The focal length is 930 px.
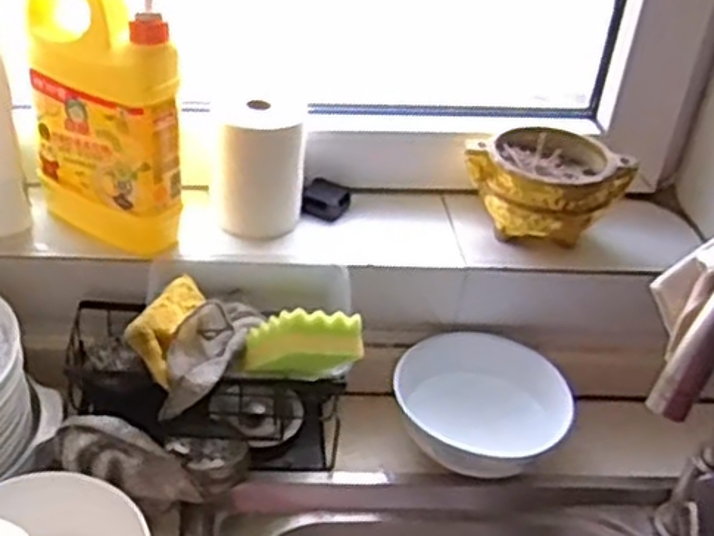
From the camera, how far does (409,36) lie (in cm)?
101.8

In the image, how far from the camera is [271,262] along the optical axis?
2.685 ft

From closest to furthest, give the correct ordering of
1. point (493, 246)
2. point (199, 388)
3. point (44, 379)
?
point (199, 388) → point (44, 379) → point (493, 246)

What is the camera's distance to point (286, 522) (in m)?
0.799

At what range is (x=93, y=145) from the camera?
73.9cm

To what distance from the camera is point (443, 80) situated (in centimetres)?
104.1

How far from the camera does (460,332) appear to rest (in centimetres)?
85.0

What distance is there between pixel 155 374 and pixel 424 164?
34.4 centimetres

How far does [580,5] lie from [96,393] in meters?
0.571

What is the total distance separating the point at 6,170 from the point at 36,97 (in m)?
0.066

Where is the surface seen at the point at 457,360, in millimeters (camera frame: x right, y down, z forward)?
(88, 82, 835)

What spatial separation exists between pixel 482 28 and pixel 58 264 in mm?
497

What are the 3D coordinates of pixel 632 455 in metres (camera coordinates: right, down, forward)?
(0.238, 0.164, 0.836)

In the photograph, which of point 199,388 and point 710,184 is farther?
point 710,184

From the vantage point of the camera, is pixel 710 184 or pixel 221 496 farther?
pixel 710 184

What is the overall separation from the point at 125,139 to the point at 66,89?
0.217 ft

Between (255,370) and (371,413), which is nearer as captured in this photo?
(255,370)

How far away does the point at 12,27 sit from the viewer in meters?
0.723

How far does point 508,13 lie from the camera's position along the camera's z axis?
37.17 inches

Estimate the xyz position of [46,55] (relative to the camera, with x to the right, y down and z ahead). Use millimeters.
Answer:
(-252, -173, 731)

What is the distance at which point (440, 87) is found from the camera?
104.5cm

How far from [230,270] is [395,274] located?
149 millimetres

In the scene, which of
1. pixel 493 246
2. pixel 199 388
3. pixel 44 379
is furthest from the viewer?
pixel 493 246
